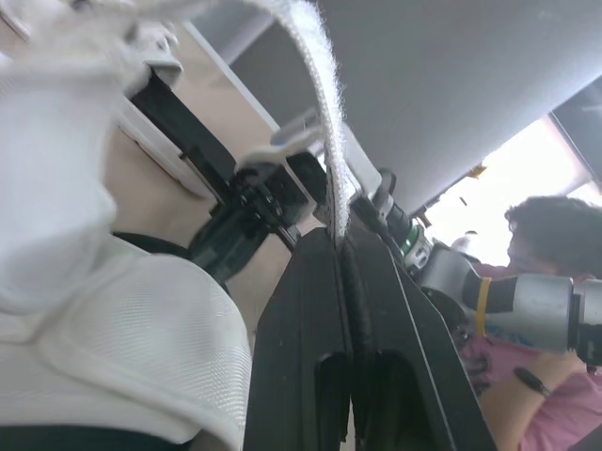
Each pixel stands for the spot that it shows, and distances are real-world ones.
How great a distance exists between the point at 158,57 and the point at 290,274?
0.322 m

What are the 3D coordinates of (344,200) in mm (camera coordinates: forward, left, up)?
(84, -9, 5)

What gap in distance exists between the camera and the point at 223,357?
0.455 ft

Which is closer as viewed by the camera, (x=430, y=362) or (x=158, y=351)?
(x=430, y=362)

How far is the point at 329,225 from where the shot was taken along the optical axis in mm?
87

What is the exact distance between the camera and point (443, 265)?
1.131 ft

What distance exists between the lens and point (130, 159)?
0.292 metres

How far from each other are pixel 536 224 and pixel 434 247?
69.2cm

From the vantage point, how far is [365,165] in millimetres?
231

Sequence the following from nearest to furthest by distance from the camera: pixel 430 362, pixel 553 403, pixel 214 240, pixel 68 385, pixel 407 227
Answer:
pixel 430 362, pixel 68 385, pixel 214 240, pixel 407 227, pixel 553 403

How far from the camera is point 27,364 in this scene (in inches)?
4.29

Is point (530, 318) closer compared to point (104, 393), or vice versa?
point (104, 393)

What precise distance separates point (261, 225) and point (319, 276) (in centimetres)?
17.6

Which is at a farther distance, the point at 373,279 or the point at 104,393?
the point at 104,393

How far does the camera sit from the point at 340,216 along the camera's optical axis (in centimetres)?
8.4

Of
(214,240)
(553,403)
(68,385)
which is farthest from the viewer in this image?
(553,403)

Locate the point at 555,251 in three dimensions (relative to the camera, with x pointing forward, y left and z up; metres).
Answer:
(0.861, -0.592, -0.065)

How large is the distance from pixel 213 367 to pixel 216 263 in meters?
0.092

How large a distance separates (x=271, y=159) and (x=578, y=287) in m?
0.269

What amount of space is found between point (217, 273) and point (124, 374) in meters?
0.107

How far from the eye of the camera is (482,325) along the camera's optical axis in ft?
1.069

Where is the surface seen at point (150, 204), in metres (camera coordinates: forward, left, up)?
(0.279, 0.115, 0.015)

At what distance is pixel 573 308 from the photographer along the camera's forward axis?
289 millimetres
